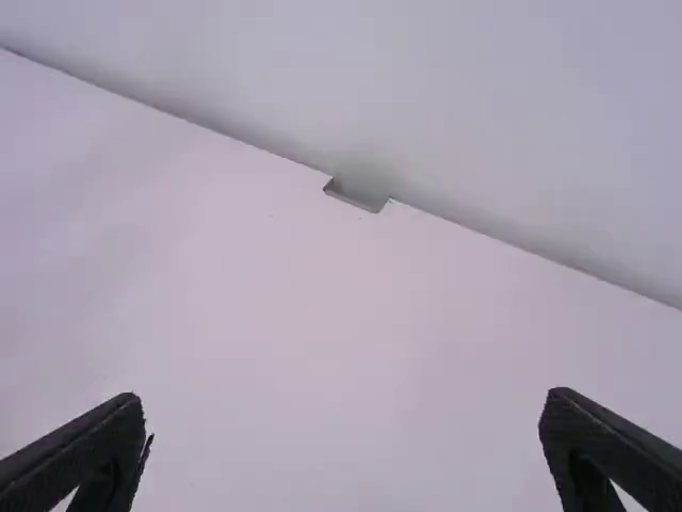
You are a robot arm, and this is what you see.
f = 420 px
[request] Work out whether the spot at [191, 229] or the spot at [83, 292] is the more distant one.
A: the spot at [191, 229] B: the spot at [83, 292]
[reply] A
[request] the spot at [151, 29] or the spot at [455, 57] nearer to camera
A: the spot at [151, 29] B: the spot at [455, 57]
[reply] B
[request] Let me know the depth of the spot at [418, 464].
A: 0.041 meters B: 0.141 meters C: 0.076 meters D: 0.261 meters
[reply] D
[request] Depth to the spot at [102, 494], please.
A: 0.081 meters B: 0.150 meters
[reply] A
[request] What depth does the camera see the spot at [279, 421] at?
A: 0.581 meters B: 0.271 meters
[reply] B
